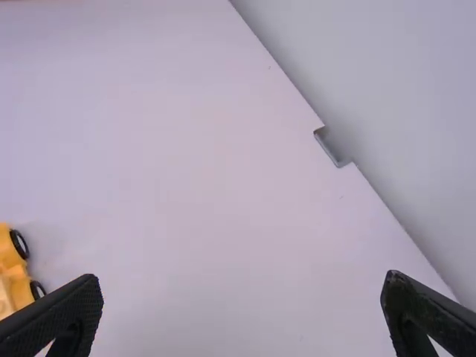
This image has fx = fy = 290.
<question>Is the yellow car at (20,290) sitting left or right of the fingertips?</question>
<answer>Left</answer>
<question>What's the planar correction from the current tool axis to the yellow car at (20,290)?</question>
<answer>Left by 168 millimetres; down by 98 millimetres</answer>
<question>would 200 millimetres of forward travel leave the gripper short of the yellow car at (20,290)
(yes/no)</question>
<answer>No</answer>
